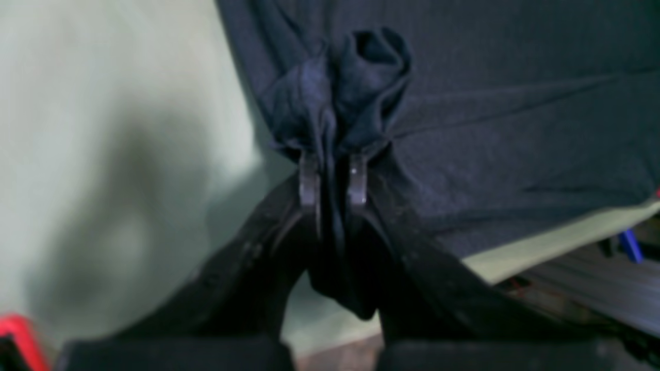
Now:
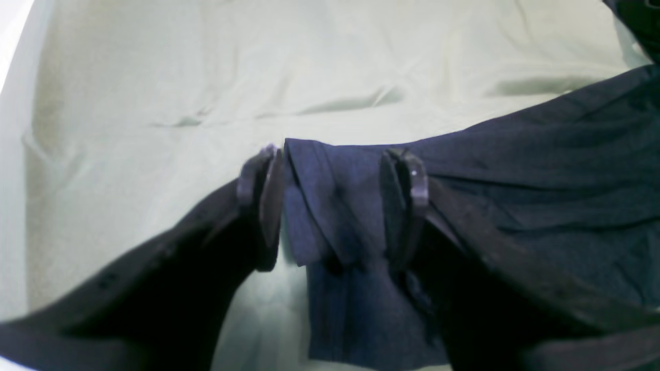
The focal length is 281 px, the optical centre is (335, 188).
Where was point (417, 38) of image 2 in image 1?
out of view
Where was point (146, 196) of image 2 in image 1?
[49, 87]
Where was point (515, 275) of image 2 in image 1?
on the gripper
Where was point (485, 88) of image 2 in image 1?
out of view
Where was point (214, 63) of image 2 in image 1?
out of view
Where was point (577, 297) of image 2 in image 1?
on the gripper
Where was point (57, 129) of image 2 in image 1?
out of view
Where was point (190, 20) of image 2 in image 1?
out of view
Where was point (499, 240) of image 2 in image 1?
on the gripper
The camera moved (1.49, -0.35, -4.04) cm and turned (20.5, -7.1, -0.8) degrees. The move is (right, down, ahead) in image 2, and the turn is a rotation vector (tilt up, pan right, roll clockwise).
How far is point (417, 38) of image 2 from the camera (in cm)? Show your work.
Same point in image 1: out of view, so can't triangulate
Estimated depth ≈ 24.9 cm
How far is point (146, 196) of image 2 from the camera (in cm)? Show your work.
Same point in image 1: (49, 87)
Lens distortion: too large to triangulate
Estimated depth ≈ 19.0 cm
